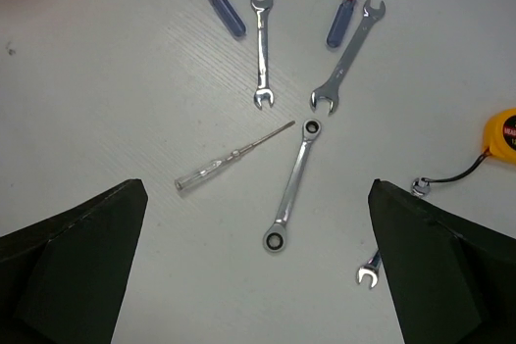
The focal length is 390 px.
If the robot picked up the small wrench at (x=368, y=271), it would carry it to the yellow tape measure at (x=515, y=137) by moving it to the right in the frame.
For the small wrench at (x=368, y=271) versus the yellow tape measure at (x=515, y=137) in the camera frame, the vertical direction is down.
